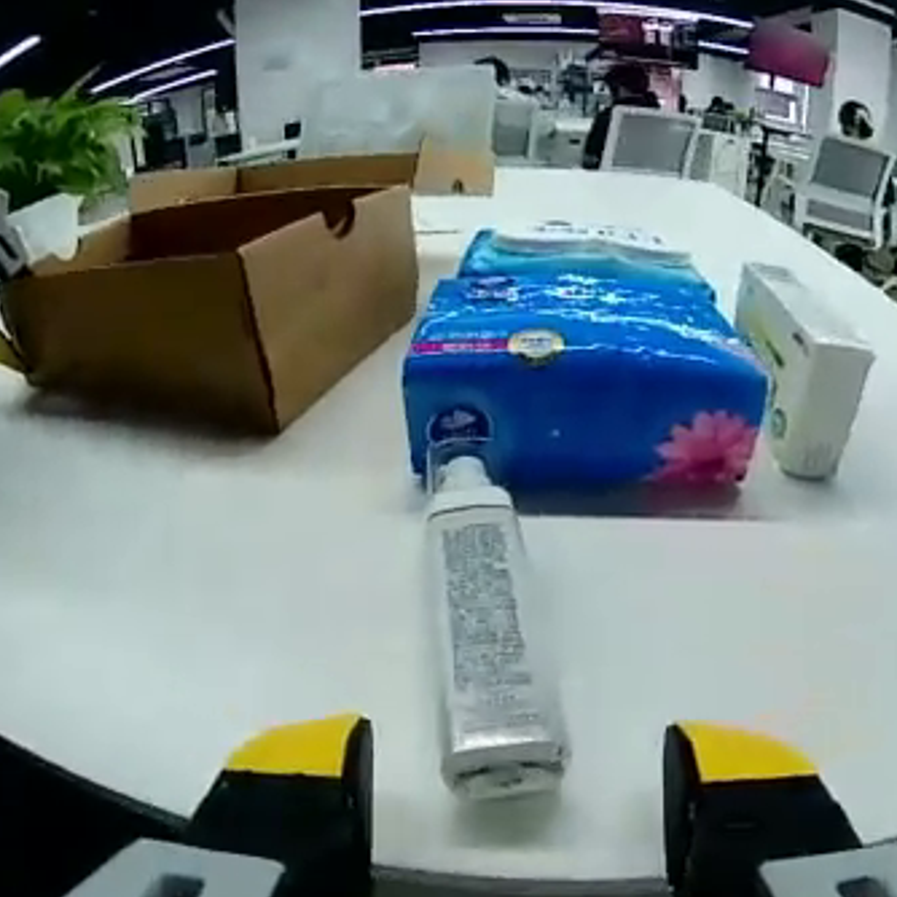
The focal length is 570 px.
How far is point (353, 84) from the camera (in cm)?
105.7
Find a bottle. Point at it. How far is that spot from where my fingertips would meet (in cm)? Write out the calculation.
Where the fingertips would meet: pixel (541, 705), depth ≈ 12.8 cm
Bottle: pixel (490, 637), depth ≈ 12.7 cm
Forward = object depth − fingertip depth = 12.7 − 12.8 = -0.1 cm
Right of the fingertips ≈ -1.2 cm
Down from the fingertips ≈ -1.8 cm
Distance = √(forward² + right² + down²) = √((-0.1)² + (-1.2)² + (-1.8)²) = 2.2 cm
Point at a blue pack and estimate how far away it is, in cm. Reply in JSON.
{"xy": [581, 361], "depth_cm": 19.3}
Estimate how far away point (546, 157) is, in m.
2.64
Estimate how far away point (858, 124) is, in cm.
187.8
